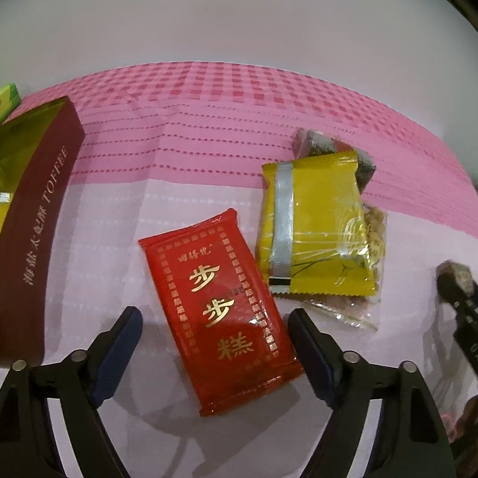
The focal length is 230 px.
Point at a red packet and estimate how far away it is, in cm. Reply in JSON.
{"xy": [231, 336], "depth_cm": 10.1}
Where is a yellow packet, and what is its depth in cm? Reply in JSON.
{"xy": [312, 239], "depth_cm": 11.6}
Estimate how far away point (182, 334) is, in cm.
10.4
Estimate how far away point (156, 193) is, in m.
0.154
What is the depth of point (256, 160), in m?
0.173
